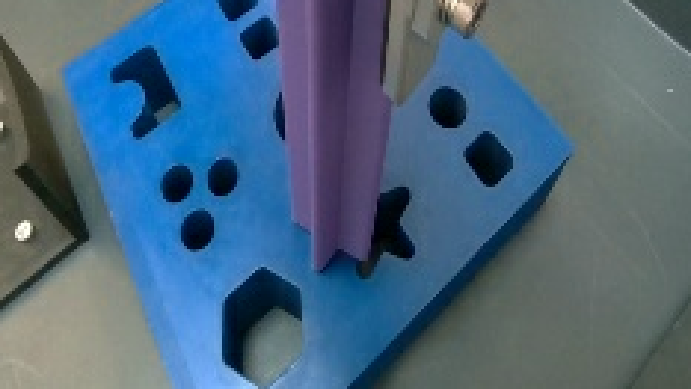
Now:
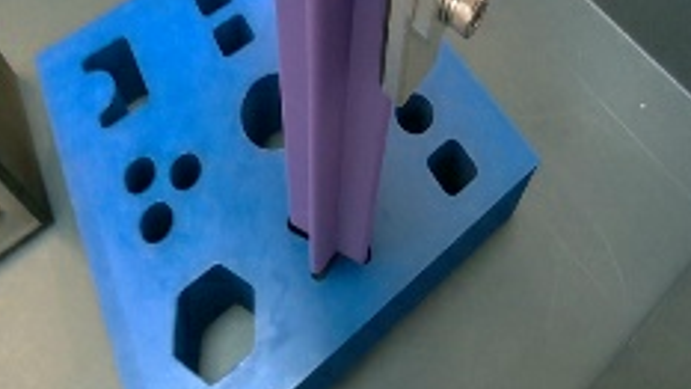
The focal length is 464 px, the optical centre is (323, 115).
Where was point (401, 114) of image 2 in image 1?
[433, 108]
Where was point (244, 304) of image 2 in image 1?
[285, 306]
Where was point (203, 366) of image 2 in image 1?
[248, 370]
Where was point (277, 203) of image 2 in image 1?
hidden
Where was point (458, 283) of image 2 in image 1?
[495, 274]
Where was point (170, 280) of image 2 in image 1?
[215, 286]
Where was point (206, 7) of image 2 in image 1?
[231, 11]
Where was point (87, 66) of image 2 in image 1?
[116, 77]
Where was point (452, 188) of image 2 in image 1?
[490, 180]
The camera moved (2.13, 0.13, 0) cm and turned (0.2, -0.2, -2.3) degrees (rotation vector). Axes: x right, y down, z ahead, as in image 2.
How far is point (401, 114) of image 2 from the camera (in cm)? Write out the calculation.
In image 1: (433, 108)
Lens distortion: small
With the camera's turn undone = (433, 108) rotated by (-0.2, 0.2, 2.3) degrees = (435, 114)
Disparity in x = 435 - 401 = 34 px
Pixels from centre = 435 - 323 = 112 px
Depth = (focal length * move right - pixels from centre * move ahead) / disparity = (464 * 2.13 - 112 * 0) / 34 = (988.32 - 0) / 34 = 988.32 / 34 = 29.1 cm
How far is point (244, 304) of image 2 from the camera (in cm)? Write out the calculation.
In image 1: (285, 306)
Lens distortion: small, but non-square pixels can throw off triangulation
Depth by eye ≈ 26.7 cm
